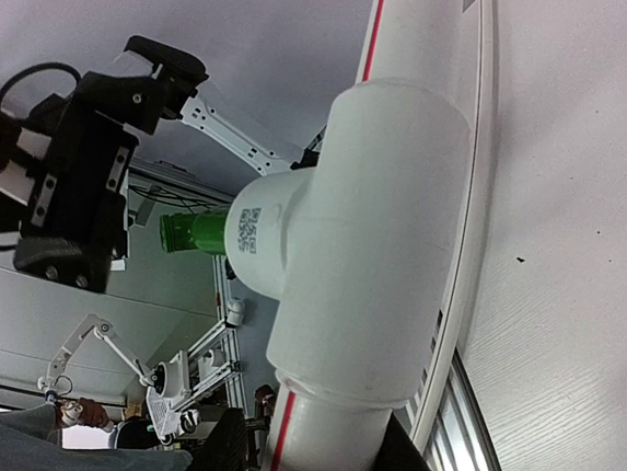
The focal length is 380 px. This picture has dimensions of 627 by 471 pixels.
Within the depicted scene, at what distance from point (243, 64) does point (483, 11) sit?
438mm

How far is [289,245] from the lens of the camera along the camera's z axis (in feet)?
0.258

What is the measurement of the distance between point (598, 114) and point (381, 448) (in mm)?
484

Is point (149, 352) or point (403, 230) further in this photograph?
point (149, 352)

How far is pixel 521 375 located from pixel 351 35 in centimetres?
59.8

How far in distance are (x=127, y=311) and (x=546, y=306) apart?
1.977 meters

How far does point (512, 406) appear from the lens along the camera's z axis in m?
0.370

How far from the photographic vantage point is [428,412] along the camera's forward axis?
1.436 feet

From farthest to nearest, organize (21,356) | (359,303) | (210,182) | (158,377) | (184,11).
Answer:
(21,356) > (158,377) > (210,182) > (184,11) > (359,303)

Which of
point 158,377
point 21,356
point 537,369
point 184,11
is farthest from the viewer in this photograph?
point 21,356

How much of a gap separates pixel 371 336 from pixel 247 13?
24.61 inches

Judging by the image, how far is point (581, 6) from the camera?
38.5 cm

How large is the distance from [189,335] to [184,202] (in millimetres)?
1546

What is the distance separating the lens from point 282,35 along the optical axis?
58.8cm

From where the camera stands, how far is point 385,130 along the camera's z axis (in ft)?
0.225

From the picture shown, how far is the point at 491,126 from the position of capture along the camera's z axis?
1.605ft

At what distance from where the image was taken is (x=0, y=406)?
2644mm

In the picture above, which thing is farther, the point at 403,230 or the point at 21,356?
the point at 21,356

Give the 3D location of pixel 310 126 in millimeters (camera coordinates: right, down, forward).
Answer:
(-6, -224, 757)

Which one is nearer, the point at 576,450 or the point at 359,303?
the point at 359,303

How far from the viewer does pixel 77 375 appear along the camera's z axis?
2471 mm

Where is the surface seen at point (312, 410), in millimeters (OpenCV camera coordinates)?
(0, 32, 65)

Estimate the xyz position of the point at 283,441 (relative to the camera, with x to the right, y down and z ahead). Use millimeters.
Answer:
(-6, 41, 67)
